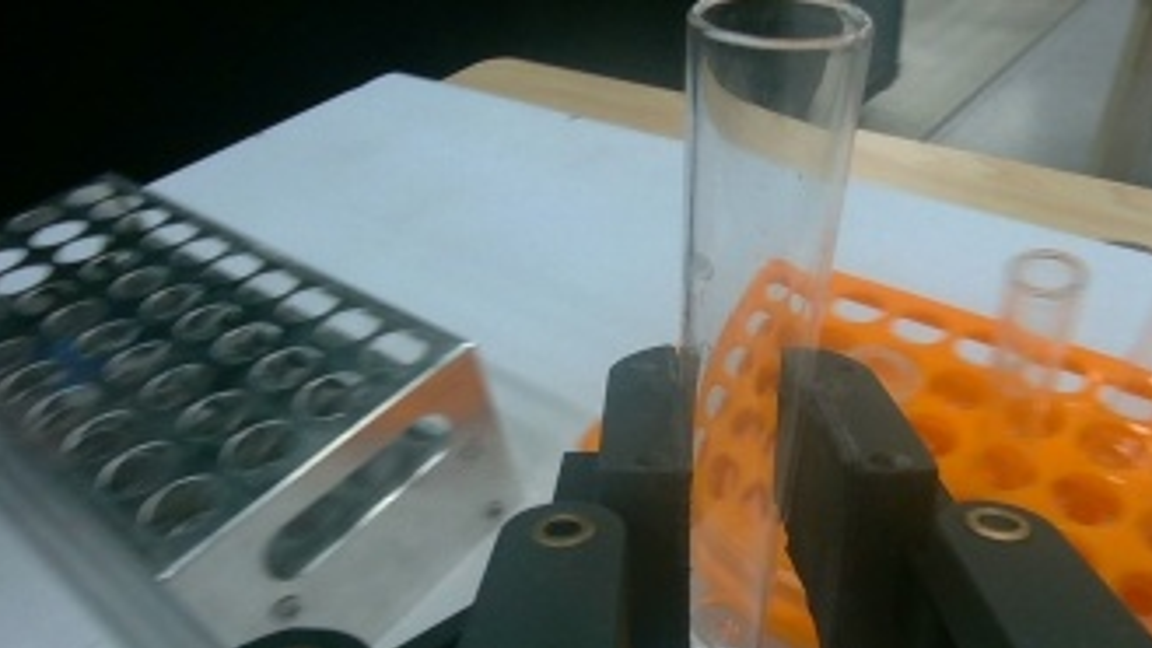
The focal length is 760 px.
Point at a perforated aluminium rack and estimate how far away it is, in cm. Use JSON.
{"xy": [253, 415], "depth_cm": 21.3}
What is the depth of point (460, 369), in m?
0.231
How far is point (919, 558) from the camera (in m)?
0.079
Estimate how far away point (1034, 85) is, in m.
2.034
